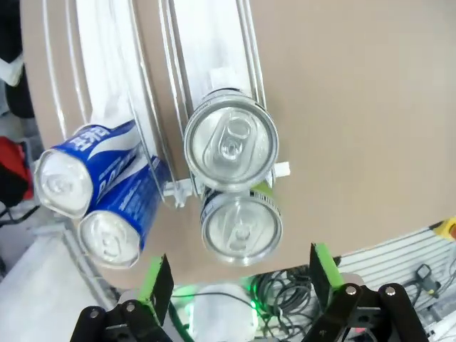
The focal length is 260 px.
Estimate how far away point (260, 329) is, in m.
0.527
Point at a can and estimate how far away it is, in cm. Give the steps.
Location: (231, 137)
Edge pixels: (203, 183), (257, 103)
Apparent size = √((257 - 203)² + (183 - 103)²) = 97 px
Physical size ≈ 5.6 cm
Depth = focal length · physical size / apparent size = 260 · 5.6 / 97 = 15.0 cm
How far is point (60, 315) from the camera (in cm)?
116.7
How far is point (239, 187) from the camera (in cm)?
15.1
